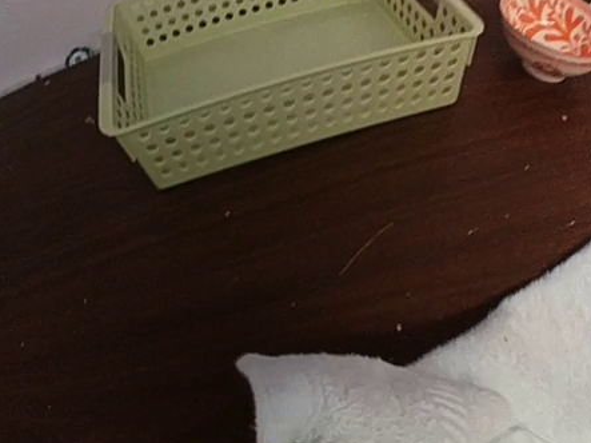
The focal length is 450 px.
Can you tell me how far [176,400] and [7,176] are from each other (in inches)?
12.05

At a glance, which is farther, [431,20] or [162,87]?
[162,87]

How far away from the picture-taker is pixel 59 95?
0.455m

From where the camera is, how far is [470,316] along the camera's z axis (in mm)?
274

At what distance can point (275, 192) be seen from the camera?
0.344 m

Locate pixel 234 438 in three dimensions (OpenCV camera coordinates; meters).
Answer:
(-0.036, 0.133, 0.252)

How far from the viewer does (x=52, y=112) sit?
44.0cm

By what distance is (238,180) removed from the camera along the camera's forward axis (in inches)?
13.92

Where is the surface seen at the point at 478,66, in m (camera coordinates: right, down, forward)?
(0.178, -0.150, 0.395)

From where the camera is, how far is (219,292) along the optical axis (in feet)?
1.000

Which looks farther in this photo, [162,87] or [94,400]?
[162,87]

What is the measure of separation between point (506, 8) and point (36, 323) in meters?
0.497

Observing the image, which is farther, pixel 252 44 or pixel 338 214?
pixel 252 44

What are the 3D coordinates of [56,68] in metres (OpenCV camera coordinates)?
(-0.313, -0.206, 0.514)

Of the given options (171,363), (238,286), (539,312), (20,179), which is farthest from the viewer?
(20,179)

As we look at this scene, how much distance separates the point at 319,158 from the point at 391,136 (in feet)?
0.205

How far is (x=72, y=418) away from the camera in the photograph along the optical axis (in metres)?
0.266

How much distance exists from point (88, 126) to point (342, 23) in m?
0.284

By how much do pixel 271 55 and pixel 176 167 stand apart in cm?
17.0

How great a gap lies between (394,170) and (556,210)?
0.435 ft

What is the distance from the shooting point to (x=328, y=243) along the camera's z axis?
0.315 meters

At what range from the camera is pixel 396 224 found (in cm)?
31.6

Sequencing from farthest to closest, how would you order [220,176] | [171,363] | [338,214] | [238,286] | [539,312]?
[220,176], [338,214], [238,286], [171,363], [539,312]
